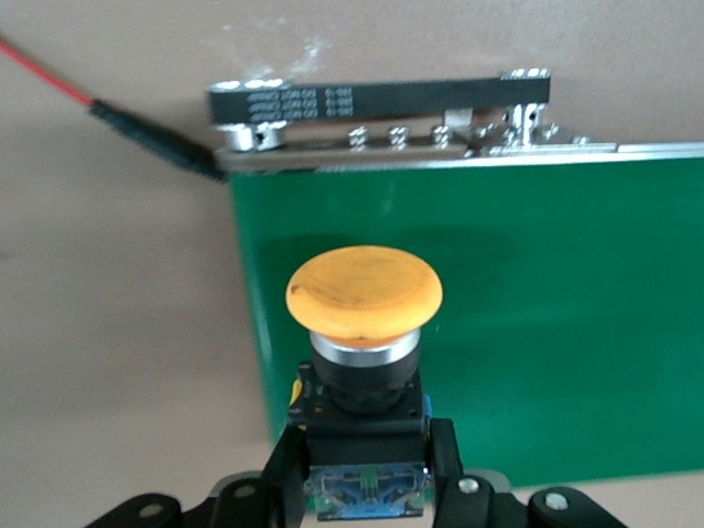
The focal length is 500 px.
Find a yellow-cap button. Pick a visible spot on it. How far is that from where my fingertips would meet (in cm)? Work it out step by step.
Where the fingertips would meet: at (370, 448), depth ≈ 16.4 cm
Yellow-cap button: at (362, 295), depth ≈ 12.3 cm
Forward = object depth − fingertip depth = 12.3 − 16.4 = -4.1 cm
Right of the fingertips ≈ 0.1 cm
Down from the fingertips ≈ -5.3 cm
Total distance = √(forward² + right² + down²) = √((-4.1)² + 0.1² + (-5.3)²) = 6.7 cm
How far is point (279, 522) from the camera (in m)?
0.123
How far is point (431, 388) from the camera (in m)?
0.199
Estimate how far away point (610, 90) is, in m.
0.230
